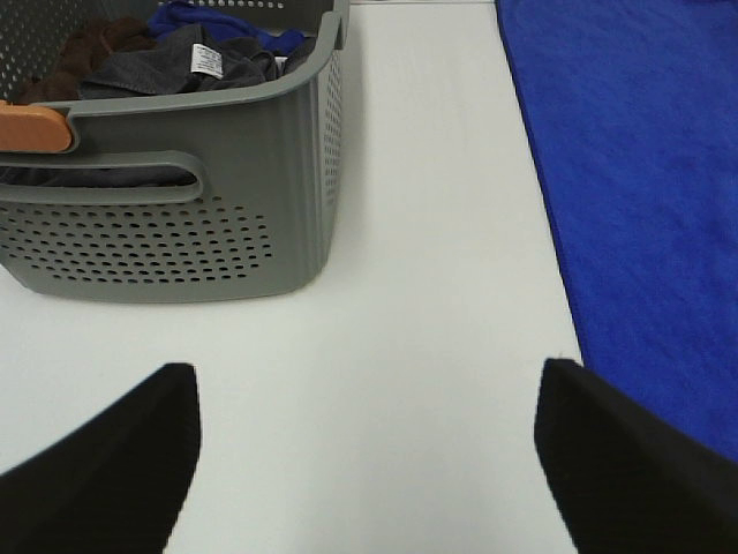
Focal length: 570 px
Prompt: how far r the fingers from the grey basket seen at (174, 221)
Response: 24.2 cm

